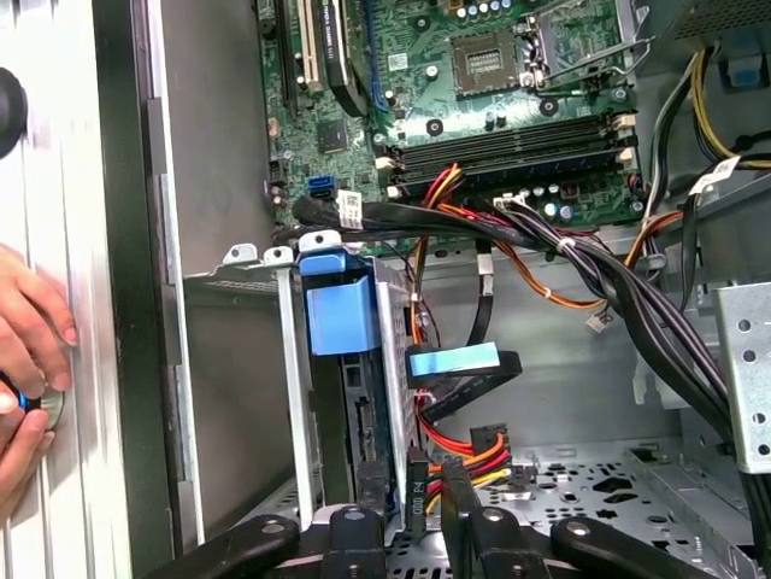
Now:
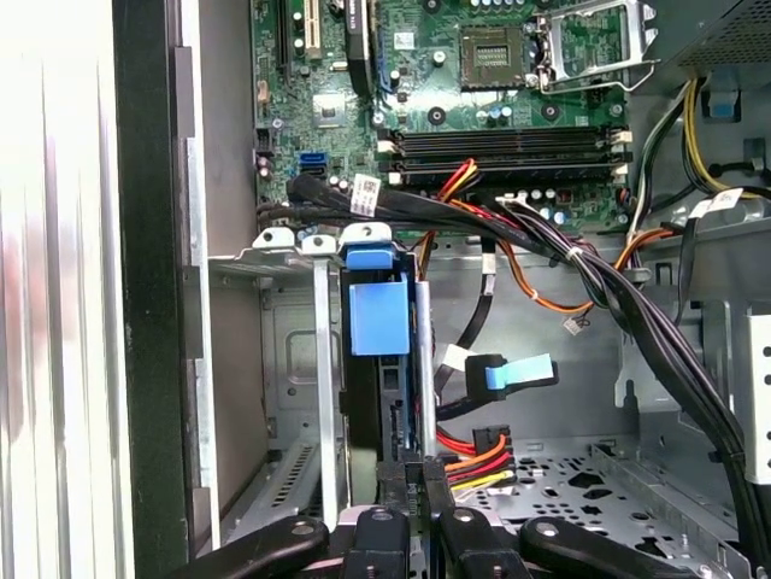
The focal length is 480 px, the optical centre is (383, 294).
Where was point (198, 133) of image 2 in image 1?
[169, 169]
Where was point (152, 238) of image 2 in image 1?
[133, 262]
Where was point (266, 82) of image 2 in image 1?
[276, 119]
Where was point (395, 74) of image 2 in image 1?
[390, 93]
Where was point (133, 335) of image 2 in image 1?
[121, 347]
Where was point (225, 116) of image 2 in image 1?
[230, 153]
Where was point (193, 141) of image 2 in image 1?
[166, 177]
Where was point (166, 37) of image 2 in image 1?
[138, 93]
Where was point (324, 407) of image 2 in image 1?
[294, 406]
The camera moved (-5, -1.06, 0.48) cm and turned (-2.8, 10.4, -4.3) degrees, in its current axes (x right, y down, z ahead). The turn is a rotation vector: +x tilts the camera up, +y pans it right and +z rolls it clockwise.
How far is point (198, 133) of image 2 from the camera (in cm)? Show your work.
Match in image 1: (169, 169)
Lens distortion: small
With the camera's turn undone = (169, 169) rotated by (2.8, -10.4, 4.3) degrees = (62, 107)
Parallax in x = 62 - 198 = -136 px
Pixels from centre = 62 - 383 = -321 px
Depth = (focal length × move right - pixels from centre × move ahead) / parallax = (480 × (-5) - (-321) × 0.48) / (-136) = (-2400 - (-154.08)) / (-136) = -2245.92 / (-136) = 16.5 cm
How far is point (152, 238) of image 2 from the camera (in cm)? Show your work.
Match in image 1: (133, 262)
Lens distortion: small
With the camera's turn undone = (133, 262) rotated by (2.8, -10.4, 4.3) degrees = (12, 208)
Parallax in x = 12 - 152 = -140 px
Pixels from centre = 12 - 383 = -371 px
Depth = (focal length × move right - pixels from centre × move ahead) / parallax = (480 × (-5) - (-371) × 0.48) / (-140) = (-2400 - (-178.08)) / (-140) = -2221.92 / (-140) = 15.9 cm
